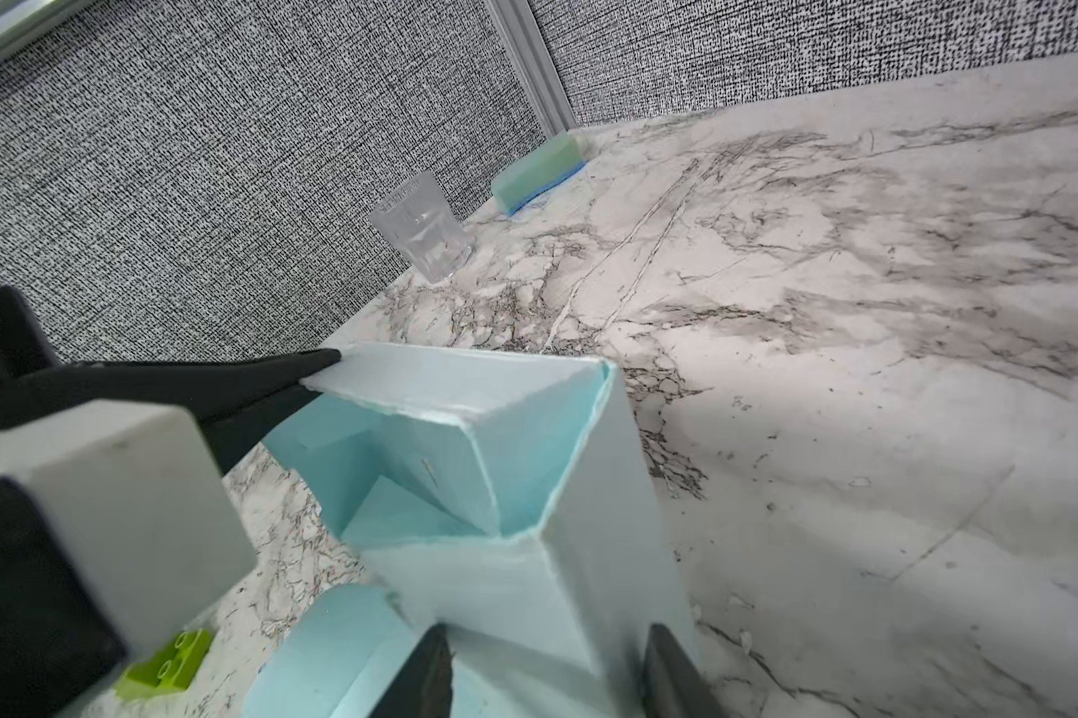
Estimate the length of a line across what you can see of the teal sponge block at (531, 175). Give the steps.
Actual size ≈ 11.1 cm
Endpoints: (495, 199), (578, 145)
Size in pixels = √((578 − 495)² + (199 − 145)²) = 99 px
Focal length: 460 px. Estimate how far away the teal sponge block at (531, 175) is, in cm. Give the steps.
Distance from the camera = focal length × actual size / size in pixels = 460 × 11.1 / 99 = 51.6 cm
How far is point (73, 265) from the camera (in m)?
0.520
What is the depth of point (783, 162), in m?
0.326
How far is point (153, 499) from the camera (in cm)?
6.7
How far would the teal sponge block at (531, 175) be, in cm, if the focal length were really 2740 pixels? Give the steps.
Distance from the camera = focal length × actual size / size in pixels = 2740 × 11.1 / 99 = 307.2 cm
